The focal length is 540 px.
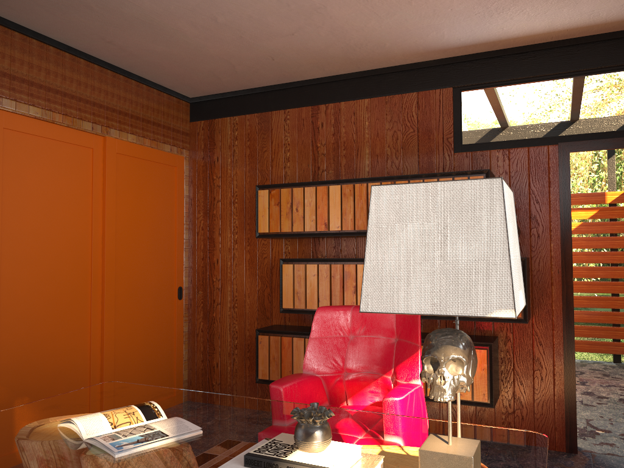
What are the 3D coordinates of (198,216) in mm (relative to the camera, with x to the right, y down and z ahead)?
(-959, -147, 4562)

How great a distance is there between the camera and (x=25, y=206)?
3.25m

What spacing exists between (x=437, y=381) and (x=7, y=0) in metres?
2.97

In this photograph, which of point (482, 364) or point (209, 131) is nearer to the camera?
point (482, 364)

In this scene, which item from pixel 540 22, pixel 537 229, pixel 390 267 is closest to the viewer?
pixel 390 267

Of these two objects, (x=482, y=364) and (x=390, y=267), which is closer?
(x=390, y=267)

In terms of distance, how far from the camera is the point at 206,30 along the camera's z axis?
3.24 m

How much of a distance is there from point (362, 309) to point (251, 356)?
3.30 meters

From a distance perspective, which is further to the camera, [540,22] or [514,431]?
[540,22]

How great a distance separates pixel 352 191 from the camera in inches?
144

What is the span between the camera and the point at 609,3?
2933 mm

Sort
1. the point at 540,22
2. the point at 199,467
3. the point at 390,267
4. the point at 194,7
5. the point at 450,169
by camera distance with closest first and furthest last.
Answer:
1. the point at 390,267
2. the point at 199,467
3. the point at 194,7
4. the point at 540,22
5. the point at 450,169

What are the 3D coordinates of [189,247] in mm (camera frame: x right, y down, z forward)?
(-1043, 116, 4589)

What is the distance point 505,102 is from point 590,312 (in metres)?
3.68

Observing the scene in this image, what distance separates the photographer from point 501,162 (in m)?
3.56

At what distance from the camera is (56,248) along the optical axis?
344 cm

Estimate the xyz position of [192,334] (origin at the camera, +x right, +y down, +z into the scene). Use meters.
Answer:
(-1.01, 0.84, 4.54)

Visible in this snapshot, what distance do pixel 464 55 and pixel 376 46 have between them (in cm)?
63

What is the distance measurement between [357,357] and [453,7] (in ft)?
6.44

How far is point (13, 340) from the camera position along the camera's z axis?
10.3 ft

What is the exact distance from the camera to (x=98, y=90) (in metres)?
3.71

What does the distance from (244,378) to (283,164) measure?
1733mm

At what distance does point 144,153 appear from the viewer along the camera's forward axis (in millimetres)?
4134
